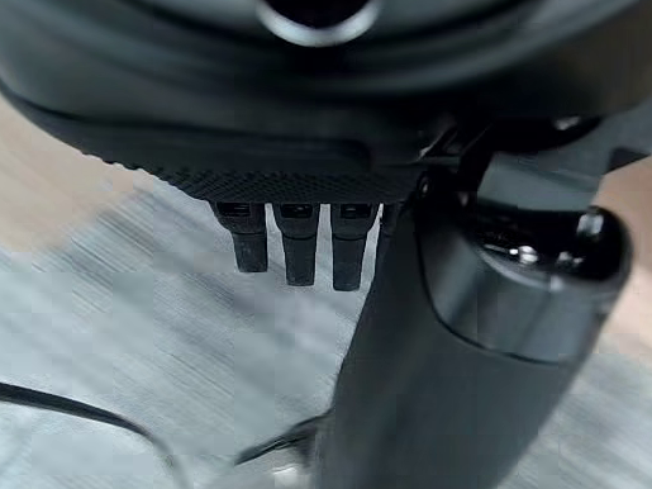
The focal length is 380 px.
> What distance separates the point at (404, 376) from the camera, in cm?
6.5cm.
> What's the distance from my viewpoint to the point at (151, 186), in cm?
47.6cm.
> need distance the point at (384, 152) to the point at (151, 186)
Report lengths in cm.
47.3cm.
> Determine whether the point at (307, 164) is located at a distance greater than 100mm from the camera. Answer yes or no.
No.
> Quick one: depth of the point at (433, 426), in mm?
66mm.
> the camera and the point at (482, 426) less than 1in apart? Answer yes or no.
No.
